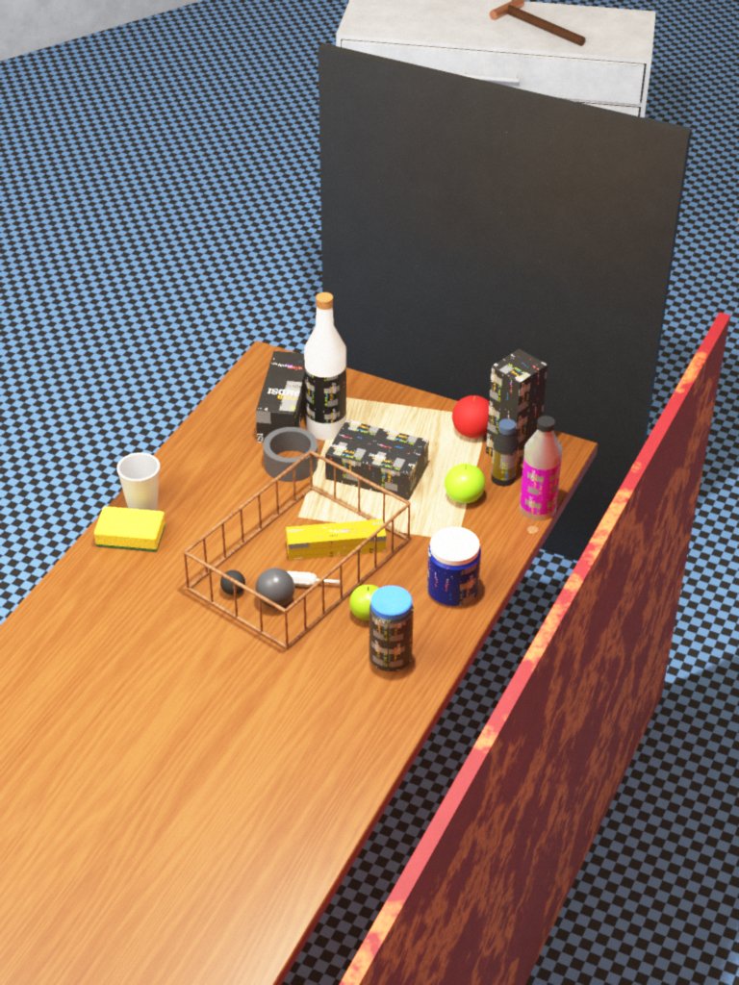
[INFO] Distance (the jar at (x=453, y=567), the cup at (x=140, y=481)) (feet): 1.9
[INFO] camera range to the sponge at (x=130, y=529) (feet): 9.6
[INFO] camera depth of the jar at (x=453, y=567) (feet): 9.1
